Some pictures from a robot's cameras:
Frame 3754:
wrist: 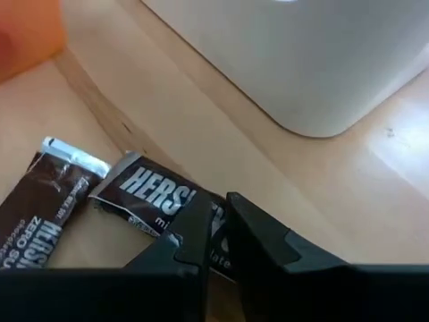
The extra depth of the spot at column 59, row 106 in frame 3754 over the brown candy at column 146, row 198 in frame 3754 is 3.2 centimetres.
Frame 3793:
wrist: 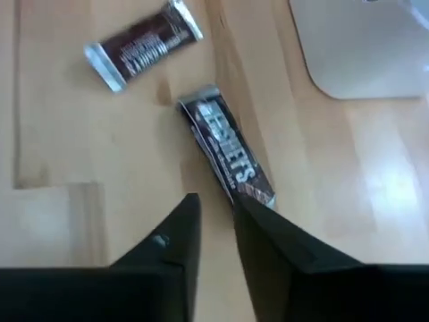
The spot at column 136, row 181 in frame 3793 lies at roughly 16.0 centimetres from the camera.
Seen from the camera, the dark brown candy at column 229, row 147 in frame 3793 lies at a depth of 16.9 centimetres.
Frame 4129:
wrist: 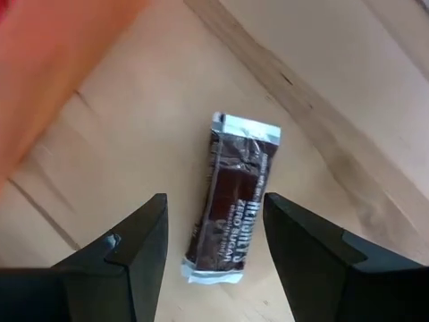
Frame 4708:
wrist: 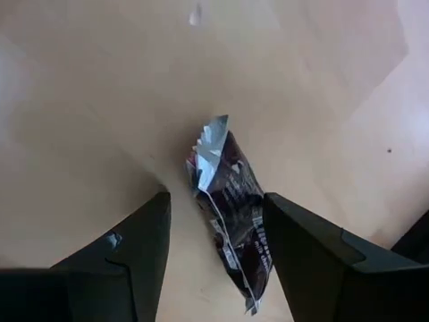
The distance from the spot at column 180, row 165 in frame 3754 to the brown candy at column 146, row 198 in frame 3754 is 2.7 centimetres.
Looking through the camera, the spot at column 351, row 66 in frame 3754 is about 9.9 centimetres away.
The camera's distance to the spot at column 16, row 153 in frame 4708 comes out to 7.6 centimetres.
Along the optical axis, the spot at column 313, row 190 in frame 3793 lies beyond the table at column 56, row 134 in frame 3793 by 4.3 centimetres.
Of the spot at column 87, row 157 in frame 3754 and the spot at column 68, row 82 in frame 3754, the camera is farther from the spot at column 68, row 82 in frame 3754.
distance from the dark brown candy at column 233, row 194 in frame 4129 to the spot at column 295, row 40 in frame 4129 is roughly 7.2 centimetres
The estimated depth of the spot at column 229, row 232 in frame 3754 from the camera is 10.2 centimetres.
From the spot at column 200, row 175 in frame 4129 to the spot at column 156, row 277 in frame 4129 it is 6.1 centimetres.
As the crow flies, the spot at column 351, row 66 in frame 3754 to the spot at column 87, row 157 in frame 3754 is 10.7 centimetres.
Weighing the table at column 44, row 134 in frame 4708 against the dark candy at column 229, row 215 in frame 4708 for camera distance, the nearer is the table.
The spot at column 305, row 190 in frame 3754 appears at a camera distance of 13.0 centimetres.
